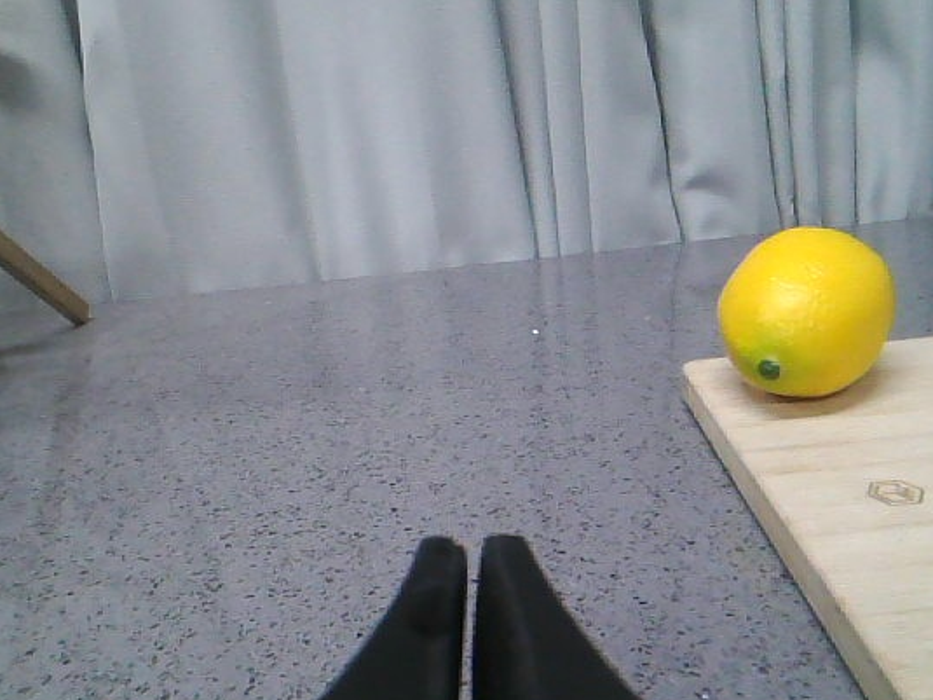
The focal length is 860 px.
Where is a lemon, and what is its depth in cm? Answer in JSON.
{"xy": [808, 304], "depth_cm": 33.7}
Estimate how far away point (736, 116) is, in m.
0.693
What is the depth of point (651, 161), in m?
0.717
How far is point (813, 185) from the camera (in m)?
0.714
